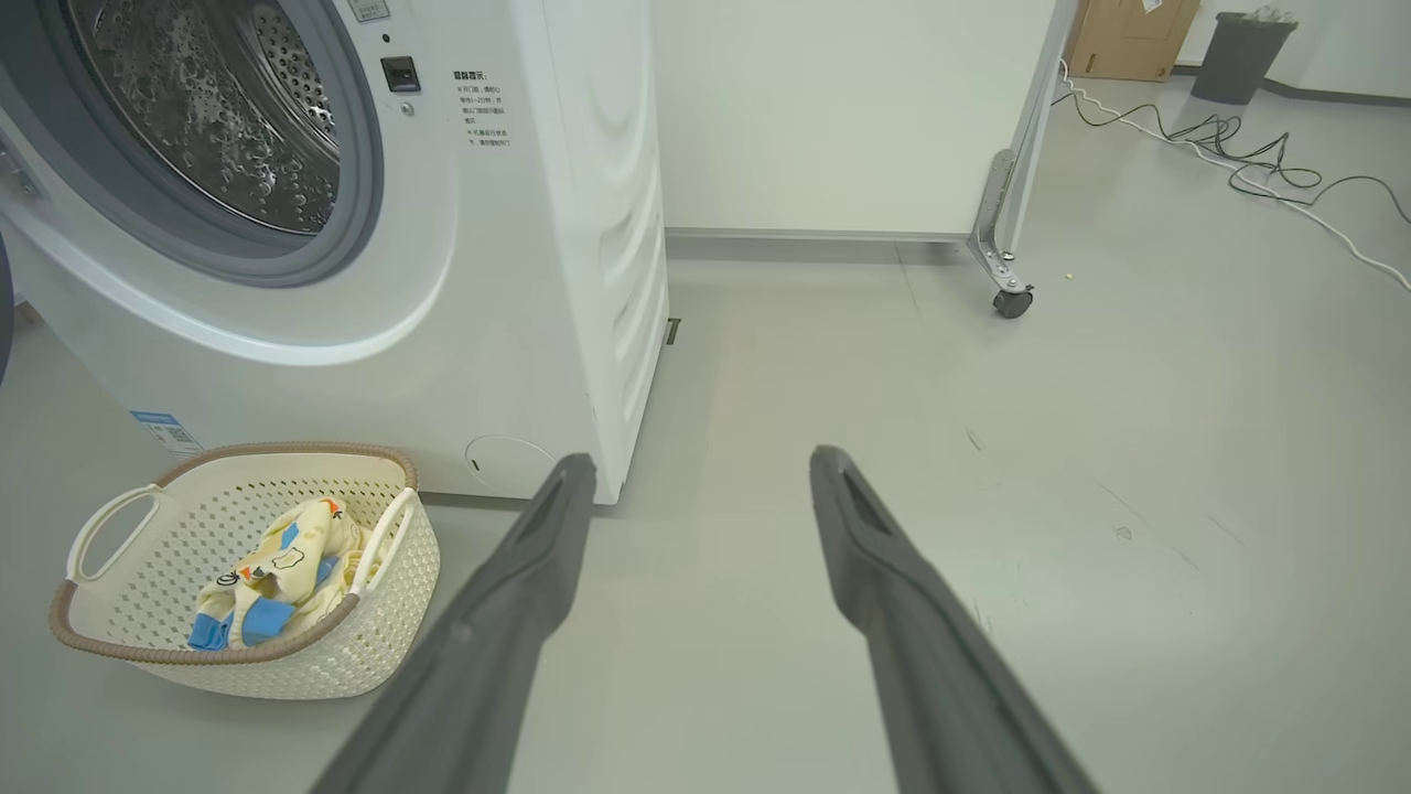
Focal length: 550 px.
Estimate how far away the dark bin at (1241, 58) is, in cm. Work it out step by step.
Real span ~ 23.0 cm
Edge pixels: (1208, 47), (1268, 67)
Span in the image = sqrt((1268 - 1208)**2 + (67 - 47)**2) = 63 px
Depth = focal length * real span / span in the image = 550 * 23.0 / 63 = 200.8 cm
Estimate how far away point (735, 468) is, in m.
0.699
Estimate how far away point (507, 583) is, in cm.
7.3
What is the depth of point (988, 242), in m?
1.022
